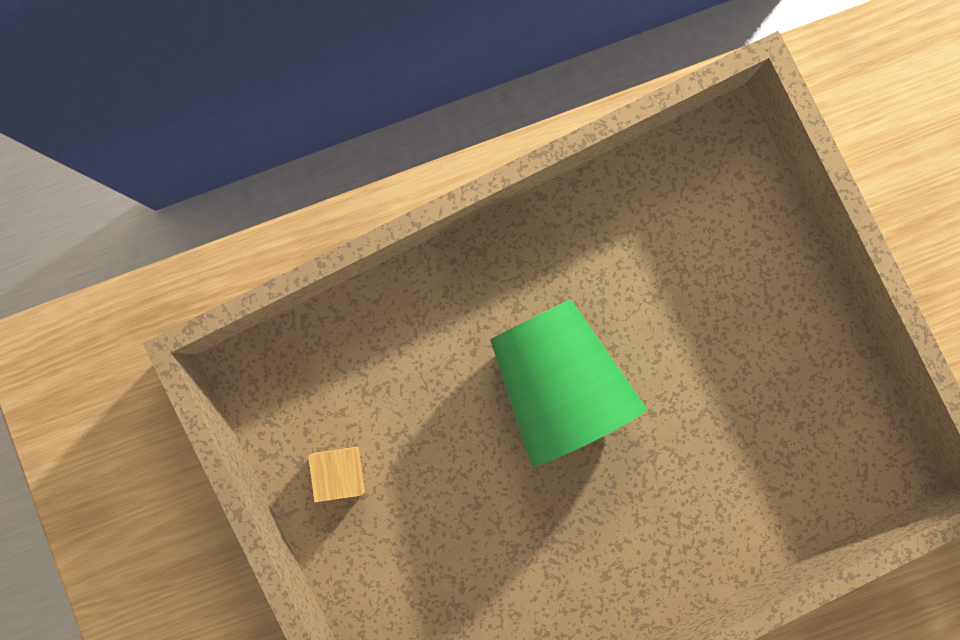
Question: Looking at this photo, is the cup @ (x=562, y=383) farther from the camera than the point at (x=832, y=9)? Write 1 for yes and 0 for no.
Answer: 0

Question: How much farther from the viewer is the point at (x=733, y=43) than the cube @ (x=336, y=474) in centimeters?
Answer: about 85.2 cm

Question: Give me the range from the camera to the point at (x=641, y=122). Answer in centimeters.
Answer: about 79.9 cm

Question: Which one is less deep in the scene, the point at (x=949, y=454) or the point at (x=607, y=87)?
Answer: the point at (x=949, y=454)

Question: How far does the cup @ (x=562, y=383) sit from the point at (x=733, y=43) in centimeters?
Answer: about 99.8 cm

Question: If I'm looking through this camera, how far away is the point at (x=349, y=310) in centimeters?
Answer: about 85.8 cm

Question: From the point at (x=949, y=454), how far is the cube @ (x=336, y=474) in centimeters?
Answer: about 36.1 cm

